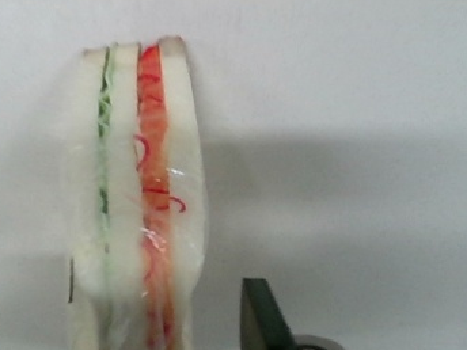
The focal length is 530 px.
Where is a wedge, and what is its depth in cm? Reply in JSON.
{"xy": [133, 201], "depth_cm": 19.4}
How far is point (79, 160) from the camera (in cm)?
20.9
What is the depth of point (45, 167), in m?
0.252
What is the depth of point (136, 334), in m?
0.188
